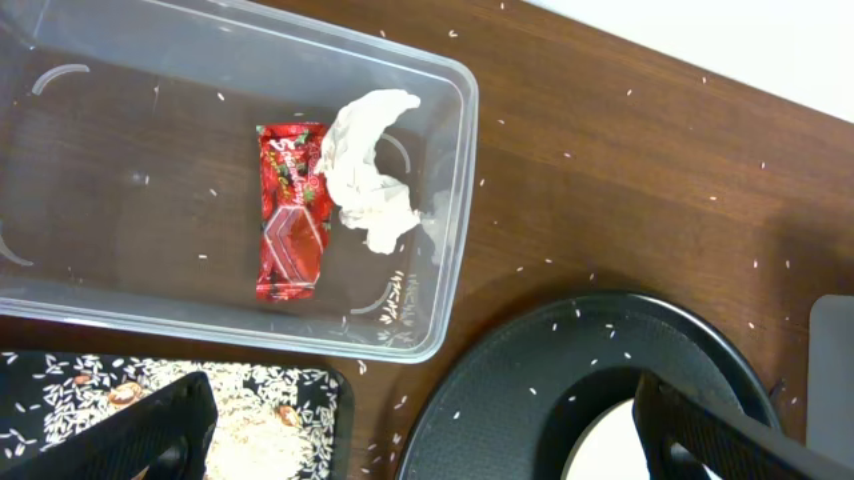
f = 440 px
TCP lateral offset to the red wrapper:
left by 3.9 inches
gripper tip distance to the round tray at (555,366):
11.6 inches
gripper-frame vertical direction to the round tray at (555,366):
down
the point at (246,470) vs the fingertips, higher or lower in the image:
lower
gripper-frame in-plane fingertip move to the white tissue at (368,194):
left by 1.7 inches / down by 1.6 inches
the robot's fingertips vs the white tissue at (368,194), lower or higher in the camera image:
lower
